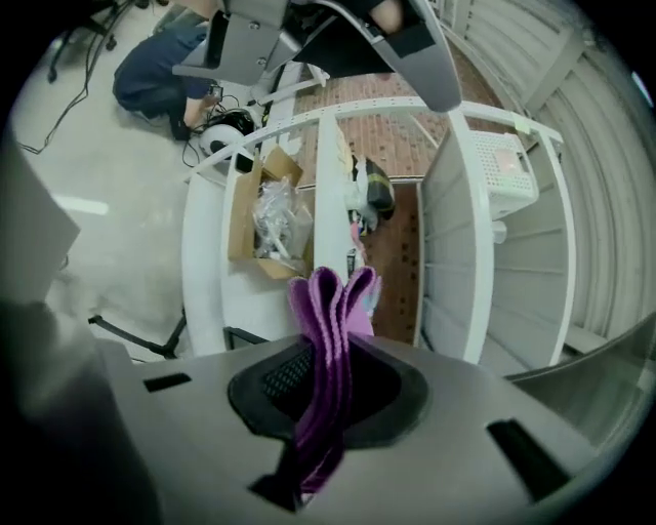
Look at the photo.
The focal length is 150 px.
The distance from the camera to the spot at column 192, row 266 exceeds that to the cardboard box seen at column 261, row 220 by 10.2 in.
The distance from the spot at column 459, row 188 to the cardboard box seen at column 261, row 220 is 25.8 in.
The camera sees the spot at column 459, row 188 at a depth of 15.6 in.
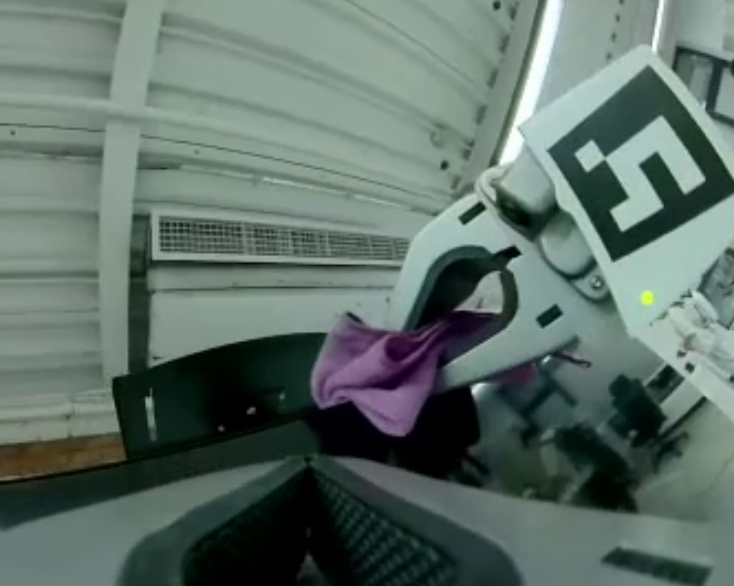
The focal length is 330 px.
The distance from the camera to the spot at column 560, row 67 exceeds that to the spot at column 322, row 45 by 14.4 in.
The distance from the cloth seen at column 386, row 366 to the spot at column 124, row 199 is 40.4 in.
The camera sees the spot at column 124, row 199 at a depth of 32.1 in.
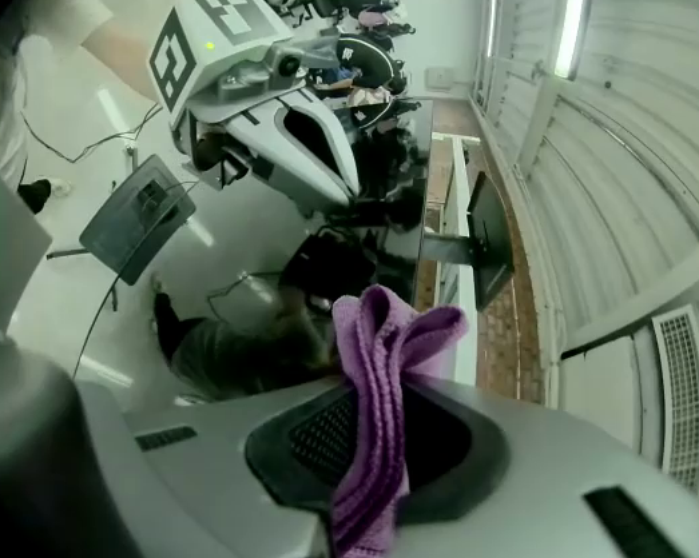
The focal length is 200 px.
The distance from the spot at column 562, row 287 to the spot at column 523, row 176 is 55.8 in.
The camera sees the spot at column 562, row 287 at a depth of 41.0 in.
